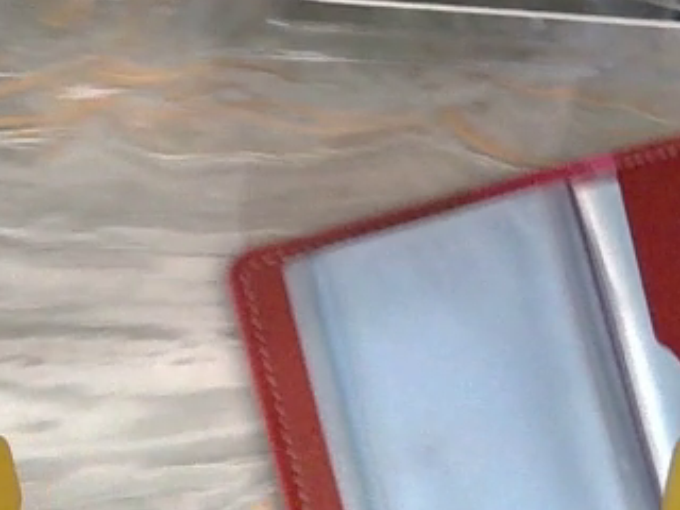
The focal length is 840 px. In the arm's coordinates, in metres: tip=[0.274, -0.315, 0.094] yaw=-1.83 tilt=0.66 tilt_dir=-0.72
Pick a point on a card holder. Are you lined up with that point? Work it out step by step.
Card holder: pixel (485, 362)
Where the gripper would land if lowered straight down: (210, 393)
Error right in the image ≈ 0.062 m
Error up in the image ≈ 0.004 m
Image right, in the arm's axes = (cos(yaw), sin(yaw)) = (cos(-1.83), sin(-1.83)) = (-0.256, -0.967)
Image up, in the arm's axes = (-sin(yaw), cos(yaw)) = (0.967, -0.256)
Move = error right × image right + error up × image up = 0.062 × (-0.256, -0.967) + 0.004 × (0.967, -0.256) = (-0.012, -0.061) m
New position = tip + move = (0.274, -0.315) + (-0.012, -0.061) = (0.262, -0.376) m
Length of the move = √((-0.012)² + (-0.061)²) = 0.062 m
Lined up (within 0.02 m)? 0.062 ≥ 0.02, so no
